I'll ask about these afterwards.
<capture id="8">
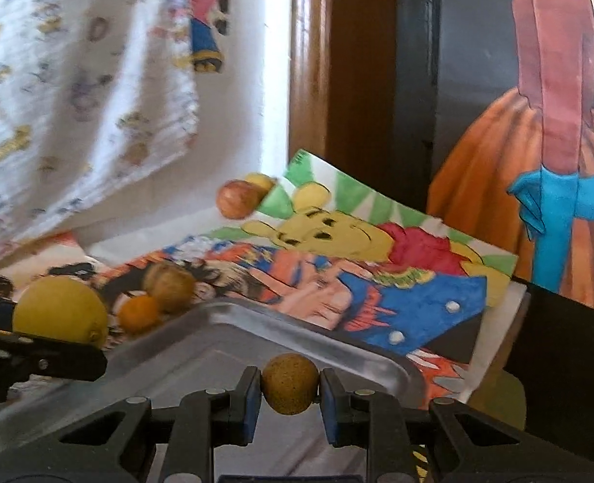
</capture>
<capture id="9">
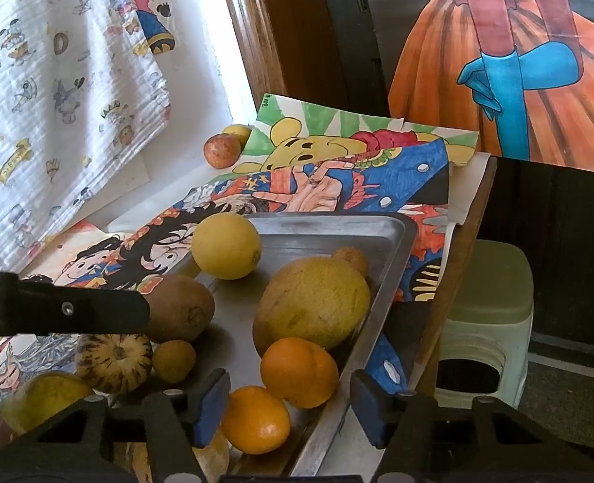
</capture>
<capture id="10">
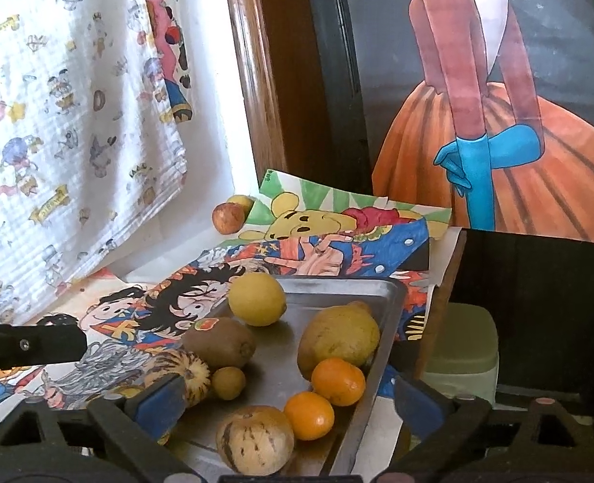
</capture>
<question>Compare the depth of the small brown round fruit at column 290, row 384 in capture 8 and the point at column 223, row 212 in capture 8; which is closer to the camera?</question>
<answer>The small brown round fruit at column 290, row 384 in capture 8 sits closer.</answer>
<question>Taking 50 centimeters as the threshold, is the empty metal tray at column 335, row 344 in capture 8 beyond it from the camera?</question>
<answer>no</answer>
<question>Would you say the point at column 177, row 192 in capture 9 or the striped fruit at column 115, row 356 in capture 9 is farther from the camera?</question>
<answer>The more distant is the point at column 177, row 192 in capture 9.</answer>
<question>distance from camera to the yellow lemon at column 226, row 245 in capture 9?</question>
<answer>Depth: 28.0 centimeters.</answer>
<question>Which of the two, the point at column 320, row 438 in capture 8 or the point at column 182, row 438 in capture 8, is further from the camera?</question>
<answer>Farther: the point at column 320, row 438 in capture 8</answer>
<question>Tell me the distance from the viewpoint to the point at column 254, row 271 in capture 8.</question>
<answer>About 37.0 centimeters.</answer>
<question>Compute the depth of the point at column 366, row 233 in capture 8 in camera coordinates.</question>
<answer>Depth: 49.8 centimeters.</answer>
